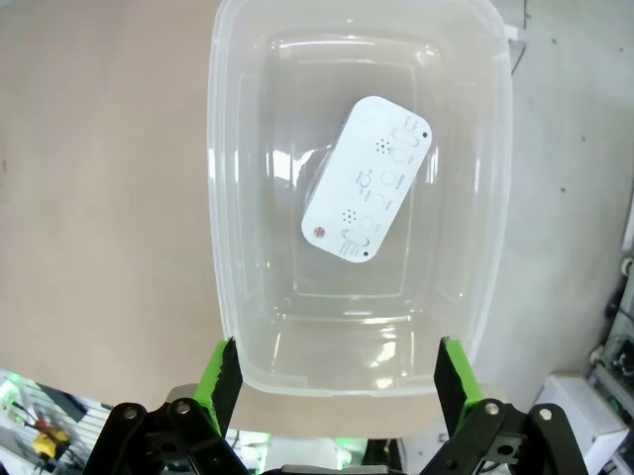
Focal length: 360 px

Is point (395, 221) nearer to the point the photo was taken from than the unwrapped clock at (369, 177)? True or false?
false
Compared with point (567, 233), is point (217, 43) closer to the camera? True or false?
true
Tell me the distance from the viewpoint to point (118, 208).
13.9 inches
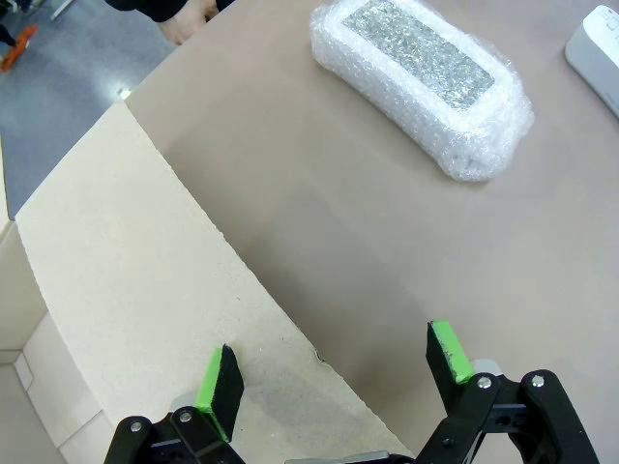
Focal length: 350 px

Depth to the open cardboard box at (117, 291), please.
6.3 inches
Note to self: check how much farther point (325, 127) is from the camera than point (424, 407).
1.5 inches
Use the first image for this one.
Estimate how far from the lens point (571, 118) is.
23.7 inches
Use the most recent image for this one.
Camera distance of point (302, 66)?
10.7 inches
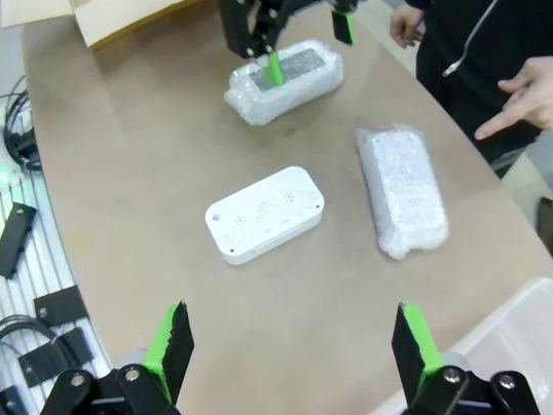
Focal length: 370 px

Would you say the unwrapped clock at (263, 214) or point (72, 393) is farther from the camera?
the unwrapped clock at (263, 214)
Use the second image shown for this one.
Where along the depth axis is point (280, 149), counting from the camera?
10.5 inches
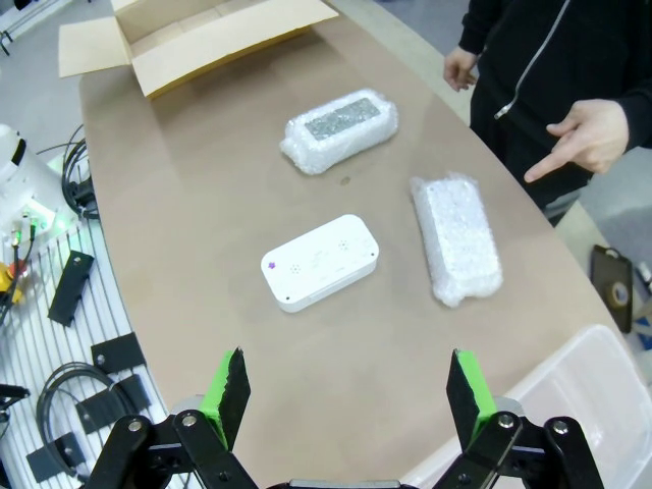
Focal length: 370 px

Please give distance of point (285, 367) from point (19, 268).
24.6 inches
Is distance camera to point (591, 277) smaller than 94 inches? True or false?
true
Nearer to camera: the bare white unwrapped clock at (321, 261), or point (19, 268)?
the bare white unwrapped clock at (321, 261)
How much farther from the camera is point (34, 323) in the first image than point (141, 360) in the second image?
10.0 inches
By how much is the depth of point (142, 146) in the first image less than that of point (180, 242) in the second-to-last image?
5.2 inches
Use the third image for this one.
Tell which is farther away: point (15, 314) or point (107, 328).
point (15, 314)
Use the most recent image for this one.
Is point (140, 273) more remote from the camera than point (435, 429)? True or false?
true
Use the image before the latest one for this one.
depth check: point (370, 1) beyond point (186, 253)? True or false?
true
